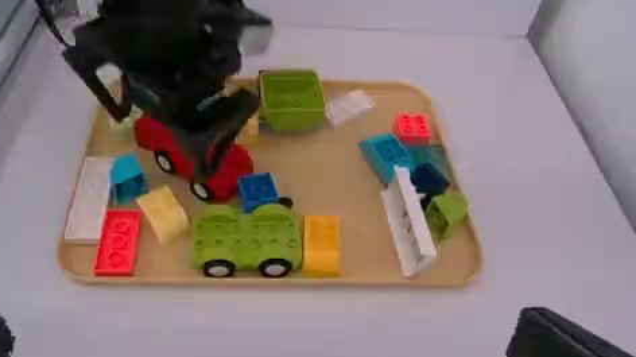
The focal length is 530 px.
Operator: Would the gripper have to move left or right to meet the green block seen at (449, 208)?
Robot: right
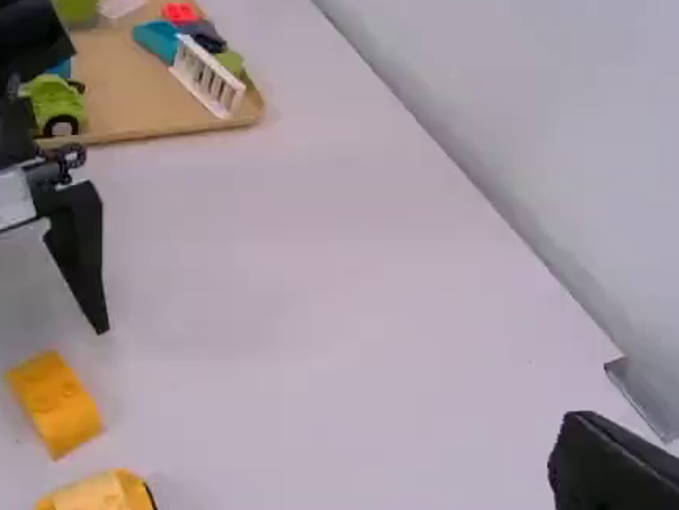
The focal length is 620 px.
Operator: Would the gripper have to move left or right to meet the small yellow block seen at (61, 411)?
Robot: left
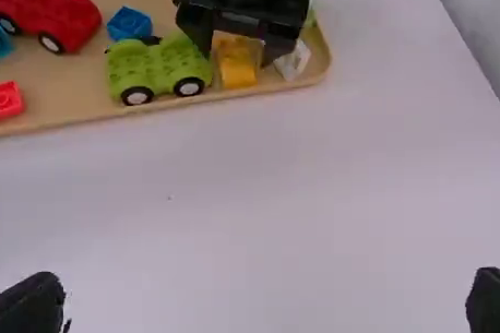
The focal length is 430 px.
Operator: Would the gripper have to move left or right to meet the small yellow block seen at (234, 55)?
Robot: left
